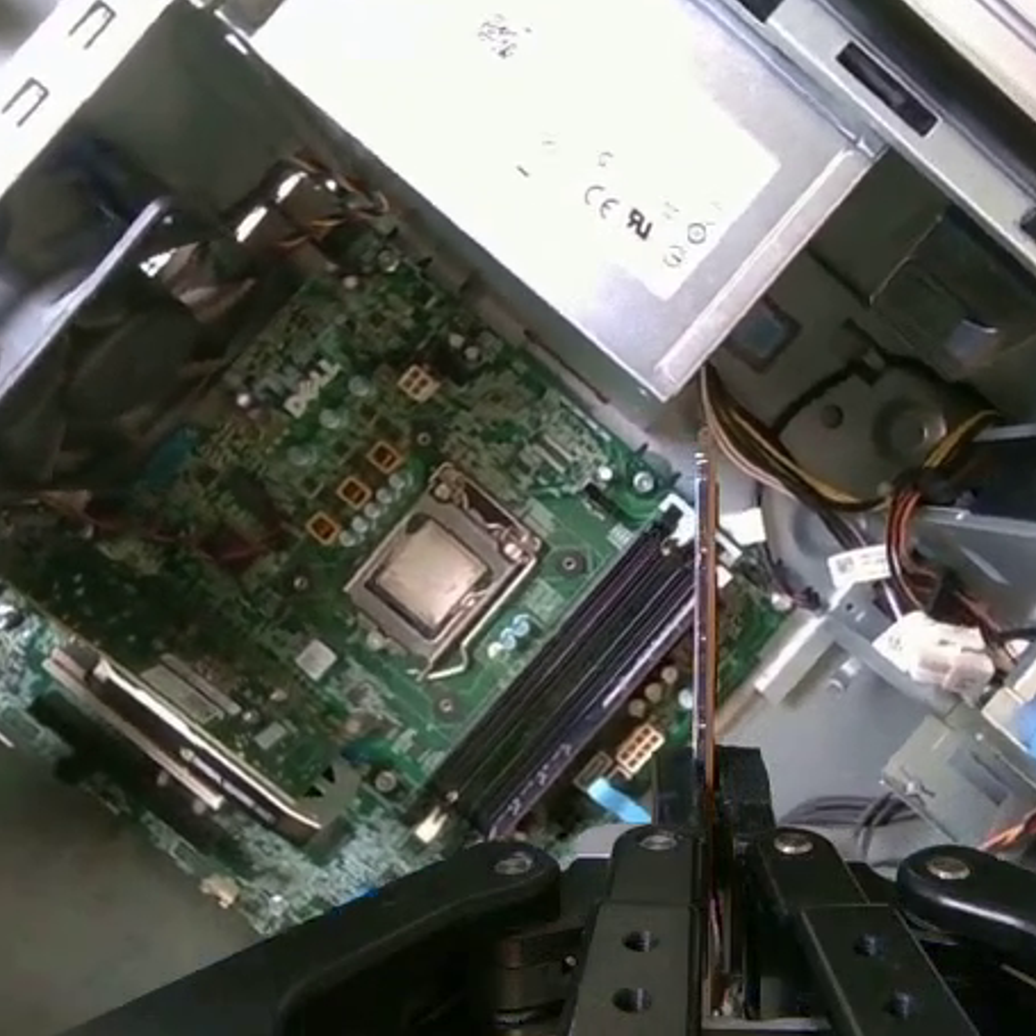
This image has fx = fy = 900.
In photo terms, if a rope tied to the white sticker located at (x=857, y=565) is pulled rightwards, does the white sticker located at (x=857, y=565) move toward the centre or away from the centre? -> Away from the centre
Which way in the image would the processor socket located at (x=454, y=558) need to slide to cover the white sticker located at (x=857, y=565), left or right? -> Right
